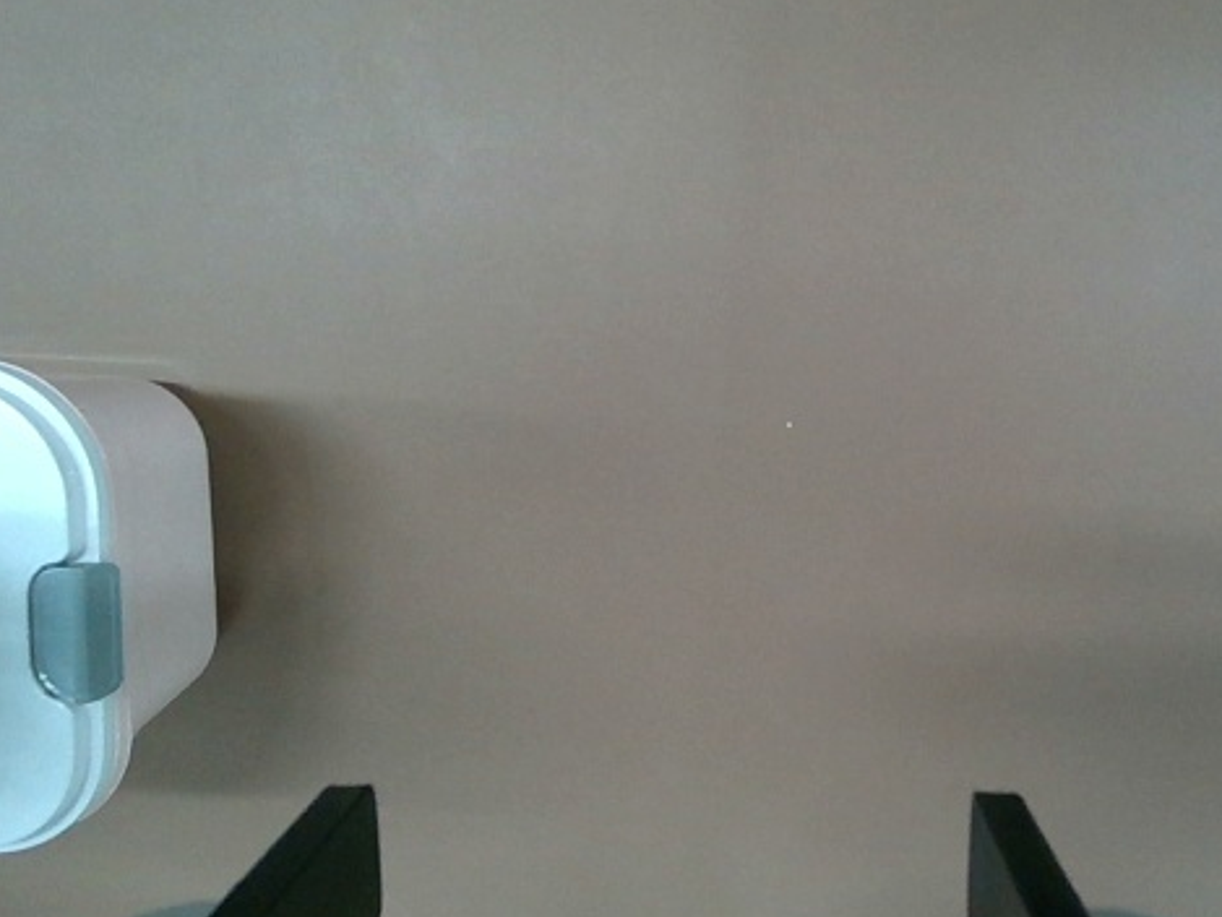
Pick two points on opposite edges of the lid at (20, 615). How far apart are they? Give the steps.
Actual size: about 22.7 cm
Endpoints: (20, 371), (20, 847)
Size in the image = 847 - 371 = 476 px
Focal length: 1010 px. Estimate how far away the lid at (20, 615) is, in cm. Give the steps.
Distance = focal length * actual size / size in the image = 1010 * 22.7 / 476 = 48.2 cm
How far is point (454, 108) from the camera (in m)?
0.572
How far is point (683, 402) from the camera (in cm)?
59.6
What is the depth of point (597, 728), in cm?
62.9
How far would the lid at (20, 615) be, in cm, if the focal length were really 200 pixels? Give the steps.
Distance = focal length * actual size / size in the image = 200 * 22.7 / 476 = 9.5 cm
